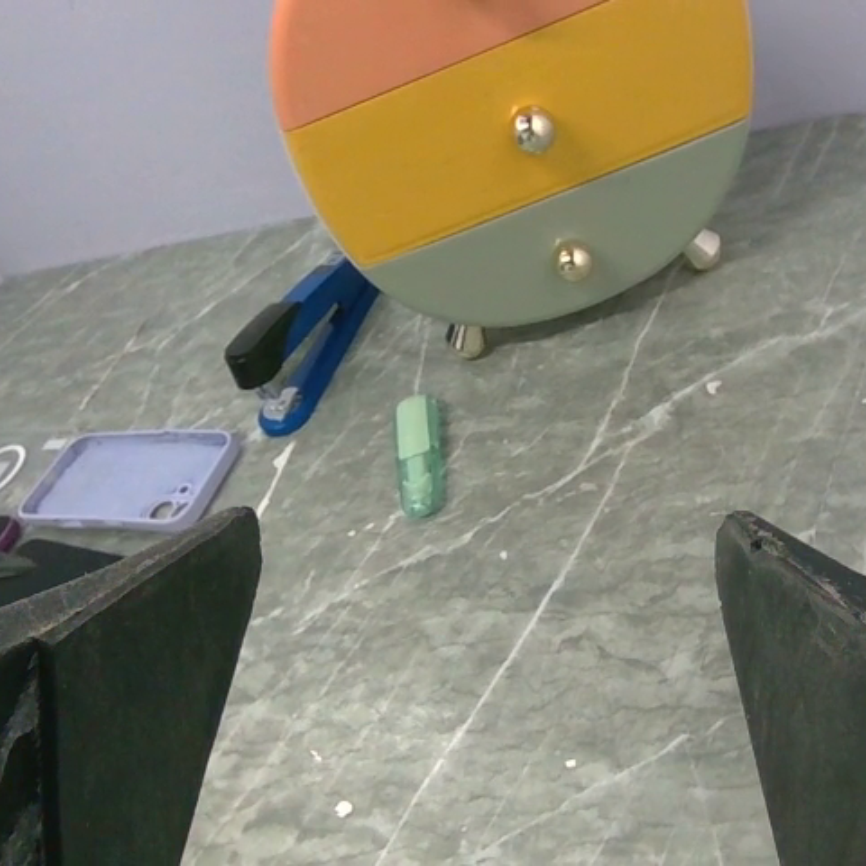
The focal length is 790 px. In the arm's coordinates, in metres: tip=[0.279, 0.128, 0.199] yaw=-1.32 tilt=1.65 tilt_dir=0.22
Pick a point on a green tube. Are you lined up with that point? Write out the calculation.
Green tube: pixel (421, 455)
Going straight down, the gripper lands at: (678, 842)
Gap right in the picture: about -0.109 m
Gap up in the picture: about 0.203 m
Picture right, in the arm's axes = (cos(yaw), sin(yaw)) = (cos(-1.32), sin(-1.32)) = (0.248, -0.969)
Picture up, in the arm's axes = (-sin(yaw), cos(yaw)) = (0.969, 0.248)
Move = gap right * picture right + gap up * picture up = -0.109 * (0.248, -0.969) + 0.203 * (0.969, 0.248) = (0.170, 0.156) m
Goal = tip + move = (0.279, 0.128) + (0.170, 0.156) = (0.449, 0.284) m
Distance to move = sqrt(0.170^2 + 0.156^2) = 0.231 m
Lined up (within 0.02 m)? 0.231 >= 0.02, so no
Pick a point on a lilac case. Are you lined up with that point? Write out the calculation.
Lilac case: pixel (134, 479)
Going straight down, the gripper lands at: (678, 842)
Gap right in the picture: about -0.326 m
Gap up in the picture: about 0.253 m
Picture right, in the arm's axes = (cos(yaw), sin(yaw)) = (cos(-1.32), sin(-1.32)) = (0.248, -0.969)
Picture up, in the arm's axes = (-sin(yaw), cos(yaw)) = (0.969, 0.248)
Move = gap right * picture right + gap up * picture up = -0.326 * (0.248, -0.969) + 0.253 * (0.969, 0.248) = (0.164, 0.379) m
Goal = tip + move = (0.279, 0.128) + (0.164, 0.379) = (0.443, 0.507) m
Distance to move = sqrt(0.164^2 + 0.379^2) = 0.413 m
Lined up (within 0.02 m)? 0.413 >= 0.02, so no
